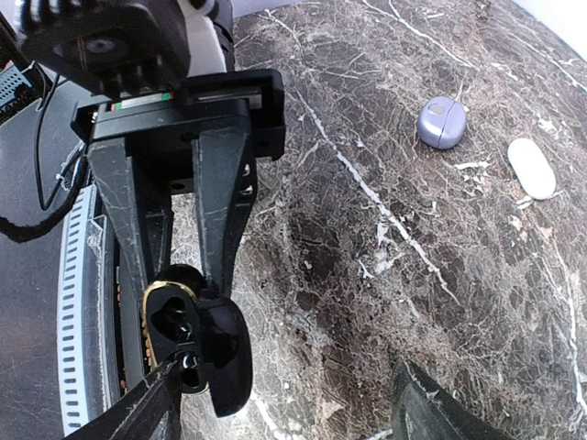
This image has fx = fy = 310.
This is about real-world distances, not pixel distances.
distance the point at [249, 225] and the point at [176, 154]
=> 14.3 cm
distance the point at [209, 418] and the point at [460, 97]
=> 40.8 cm
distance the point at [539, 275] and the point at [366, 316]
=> 16.1 cm
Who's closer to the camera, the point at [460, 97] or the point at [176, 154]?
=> The point at [176, 154]
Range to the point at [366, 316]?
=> 22.3 cm
